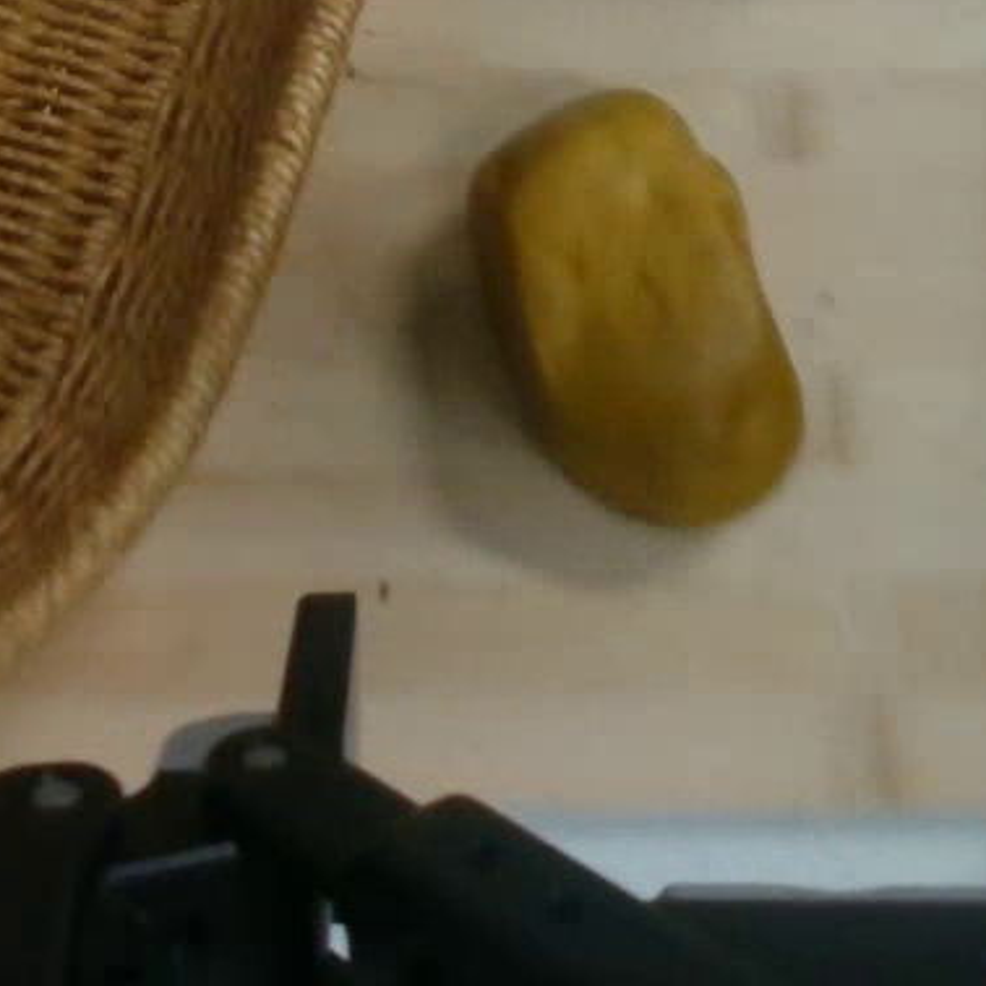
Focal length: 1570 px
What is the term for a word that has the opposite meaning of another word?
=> Such a word is called an antonym.
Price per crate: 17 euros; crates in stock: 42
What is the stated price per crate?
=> 17 euros
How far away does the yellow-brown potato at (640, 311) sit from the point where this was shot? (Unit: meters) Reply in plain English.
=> The yellow-brown potato at (640, 311) has a depth from the camera of 0.305m.
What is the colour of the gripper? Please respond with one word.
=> Black
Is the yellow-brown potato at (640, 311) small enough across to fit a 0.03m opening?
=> No.
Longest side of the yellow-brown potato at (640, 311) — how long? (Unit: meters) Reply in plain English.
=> The physical length of the yellow-brown potato at (640, 311) comes to roughly 0.091m.
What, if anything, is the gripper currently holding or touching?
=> Nothing
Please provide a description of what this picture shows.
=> A yellow-brown, potato-like object lies on a pale wooden surface beside a woven basket, with a black gripper visible at the lower edge.
